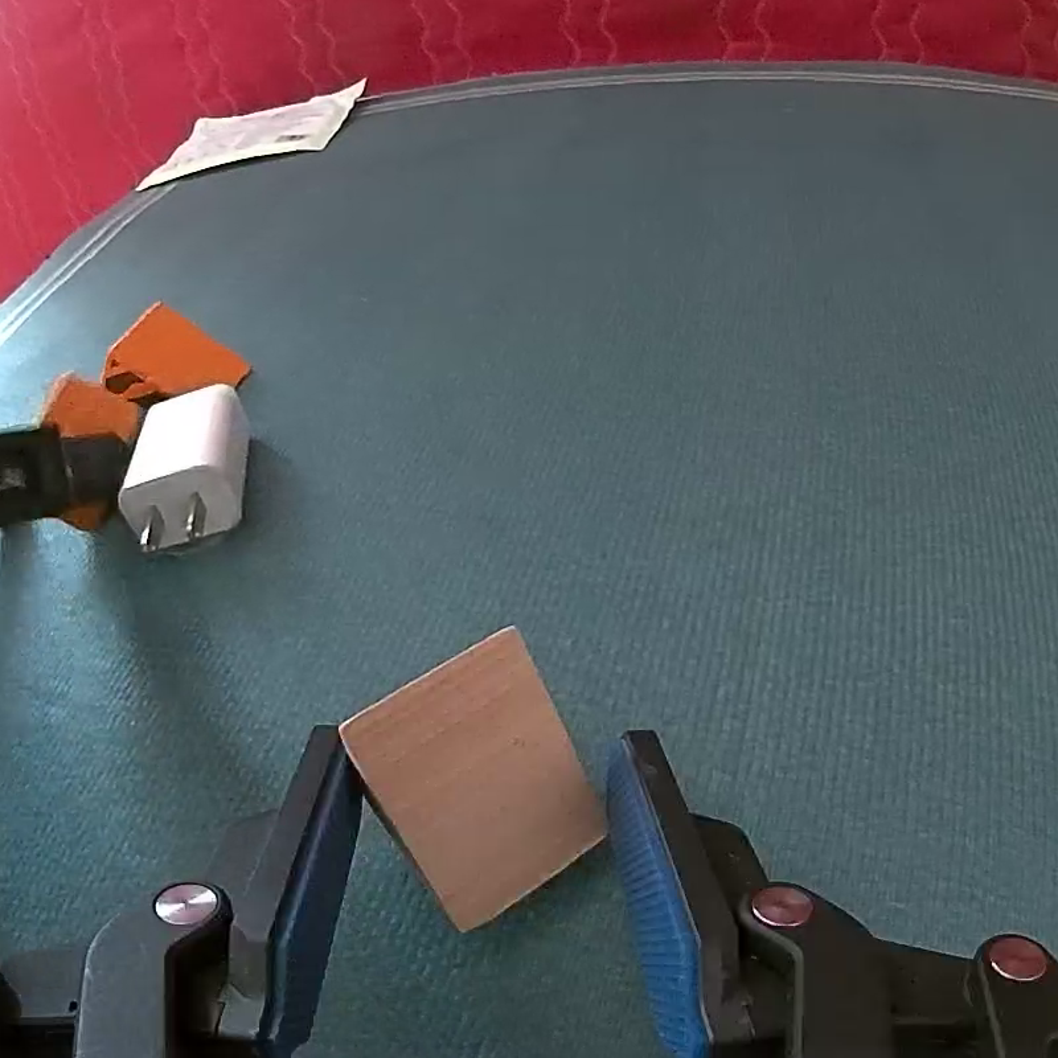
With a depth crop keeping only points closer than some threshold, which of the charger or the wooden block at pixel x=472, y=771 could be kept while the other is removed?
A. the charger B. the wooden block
B
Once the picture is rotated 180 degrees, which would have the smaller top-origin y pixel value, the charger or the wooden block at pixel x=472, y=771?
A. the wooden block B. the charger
A
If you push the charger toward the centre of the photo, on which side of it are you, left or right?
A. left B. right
A
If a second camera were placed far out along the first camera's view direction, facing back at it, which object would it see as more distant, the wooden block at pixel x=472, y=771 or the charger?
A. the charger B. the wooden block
B
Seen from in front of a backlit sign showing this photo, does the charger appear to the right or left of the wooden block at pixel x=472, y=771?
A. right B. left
B
